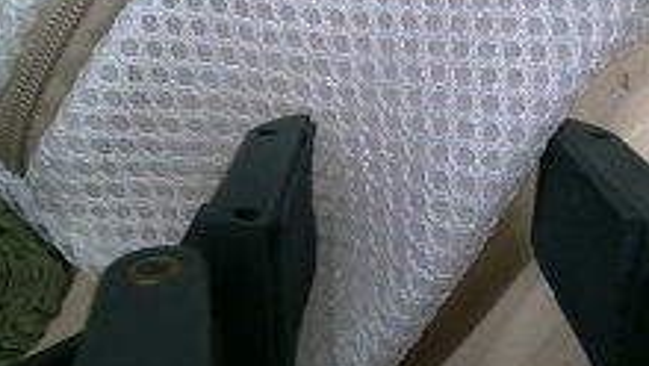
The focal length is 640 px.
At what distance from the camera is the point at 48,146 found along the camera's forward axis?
0.103 m

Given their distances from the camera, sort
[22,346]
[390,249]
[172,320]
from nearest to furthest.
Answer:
[172,320] < [390,249] < [22,346]

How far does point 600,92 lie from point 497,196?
41 mm

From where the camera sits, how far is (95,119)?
101 mm

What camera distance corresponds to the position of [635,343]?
7.0cm

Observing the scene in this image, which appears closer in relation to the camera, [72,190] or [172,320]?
[172,320]

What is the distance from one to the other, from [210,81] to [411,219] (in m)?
0.038

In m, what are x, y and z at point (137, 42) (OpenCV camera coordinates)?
(-0.028, -0.021, 0.100)

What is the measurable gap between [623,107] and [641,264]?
5.5cm

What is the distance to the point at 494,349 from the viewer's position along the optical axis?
110 millimetres

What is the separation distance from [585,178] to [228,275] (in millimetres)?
45

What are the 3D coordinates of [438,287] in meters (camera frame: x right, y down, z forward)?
(0.017, 0.015, 0.092)

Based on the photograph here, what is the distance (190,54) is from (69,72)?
0.019 m

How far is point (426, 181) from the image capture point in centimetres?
9.2

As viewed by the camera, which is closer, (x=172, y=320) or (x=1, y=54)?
(x=172, y=320)

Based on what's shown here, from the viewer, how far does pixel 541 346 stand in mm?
109

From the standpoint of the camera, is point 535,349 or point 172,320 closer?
point 172,320

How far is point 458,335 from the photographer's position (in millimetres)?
112

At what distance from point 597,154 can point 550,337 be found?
0.041m

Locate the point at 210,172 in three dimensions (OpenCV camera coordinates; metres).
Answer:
(-0.018, -0.002, 0.103)

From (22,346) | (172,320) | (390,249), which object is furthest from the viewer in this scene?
(22,346)

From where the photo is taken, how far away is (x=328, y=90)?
0.099 m

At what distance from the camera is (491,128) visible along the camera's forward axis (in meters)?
0.090
